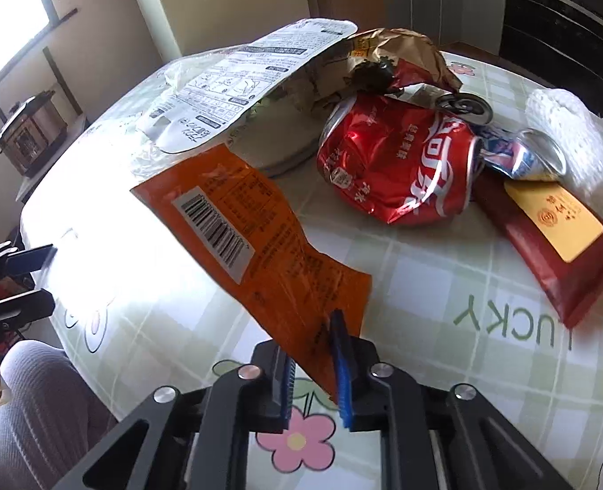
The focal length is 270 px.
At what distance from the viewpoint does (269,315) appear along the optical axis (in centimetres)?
8.0

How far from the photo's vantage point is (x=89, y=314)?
17.8 cm

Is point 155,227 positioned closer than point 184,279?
No

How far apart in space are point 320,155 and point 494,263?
0.427ft

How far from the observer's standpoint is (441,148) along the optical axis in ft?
0.440

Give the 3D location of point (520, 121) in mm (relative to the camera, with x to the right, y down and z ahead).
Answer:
(243, -142, 209)

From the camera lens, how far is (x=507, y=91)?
0.247 meters

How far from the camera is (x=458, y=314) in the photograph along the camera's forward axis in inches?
5.15

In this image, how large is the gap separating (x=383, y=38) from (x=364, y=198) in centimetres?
11.4

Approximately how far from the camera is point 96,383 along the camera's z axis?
145 millimetres

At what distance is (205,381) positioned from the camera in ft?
0.450

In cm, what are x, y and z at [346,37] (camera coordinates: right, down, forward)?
(2.9, -14.4, 14.8)

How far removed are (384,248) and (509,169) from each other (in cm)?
10.7

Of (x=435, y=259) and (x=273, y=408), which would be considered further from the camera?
(x=435, y=259)

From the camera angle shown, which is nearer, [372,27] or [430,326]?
[430,326]

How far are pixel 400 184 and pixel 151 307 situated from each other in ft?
0.609

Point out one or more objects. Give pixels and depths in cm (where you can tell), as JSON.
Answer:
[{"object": "crushed red can", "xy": [397, 163], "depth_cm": 16.0}, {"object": "orange packet", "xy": [250, 243]}, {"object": "dark red pouch", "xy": [552, 243]}, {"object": "white printed bag", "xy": [233, 70], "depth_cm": 17.3}]

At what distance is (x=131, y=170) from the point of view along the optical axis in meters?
0.171
